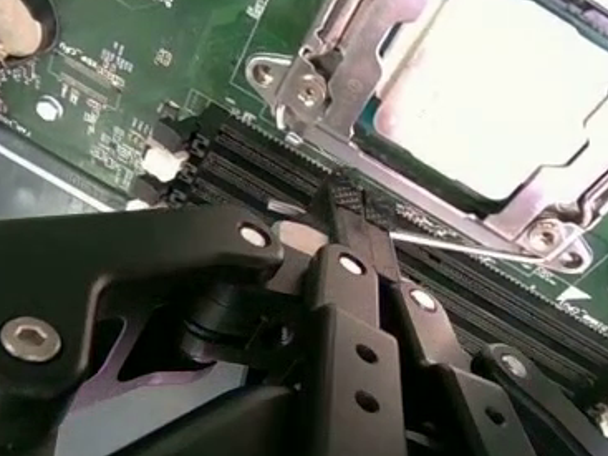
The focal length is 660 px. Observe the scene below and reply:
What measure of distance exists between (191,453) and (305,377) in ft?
0.071

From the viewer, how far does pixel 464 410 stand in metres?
0.091

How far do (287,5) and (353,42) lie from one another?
0.063ft

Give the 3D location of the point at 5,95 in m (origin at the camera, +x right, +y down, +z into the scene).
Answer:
(-0.089, -0.040, 0.197)

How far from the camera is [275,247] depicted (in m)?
0.115

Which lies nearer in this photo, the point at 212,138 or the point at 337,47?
the point at 337,47

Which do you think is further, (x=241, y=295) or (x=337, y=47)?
(x=337, y=47)

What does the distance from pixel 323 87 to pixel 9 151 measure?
0.340ft

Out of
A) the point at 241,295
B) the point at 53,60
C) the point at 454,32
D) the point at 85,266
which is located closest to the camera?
the point at 85,266

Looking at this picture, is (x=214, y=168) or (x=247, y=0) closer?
(x=247, y=0)

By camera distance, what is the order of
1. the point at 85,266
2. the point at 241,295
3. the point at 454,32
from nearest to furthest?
the point at 85,266
the point at 241,295
the point at 454,32

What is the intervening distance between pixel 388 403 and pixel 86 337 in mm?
38

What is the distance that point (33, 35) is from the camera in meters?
0.173

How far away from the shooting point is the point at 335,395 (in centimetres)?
7.9

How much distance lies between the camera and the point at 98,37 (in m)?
0.176

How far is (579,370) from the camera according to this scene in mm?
192

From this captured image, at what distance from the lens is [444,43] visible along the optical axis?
0.143m

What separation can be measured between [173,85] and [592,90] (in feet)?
0.339

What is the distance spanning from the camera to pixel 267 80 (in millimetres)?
169

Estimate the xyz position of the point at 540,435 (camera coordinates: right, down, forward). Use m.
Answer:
(0.039, 0.034, 0.106)

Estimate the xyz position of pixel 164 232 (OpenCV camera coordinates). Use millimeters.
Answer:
(-21, 1, 101)

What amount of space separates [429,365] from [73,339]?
57 mm

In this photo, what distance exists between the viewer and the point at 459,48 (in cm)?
14.3
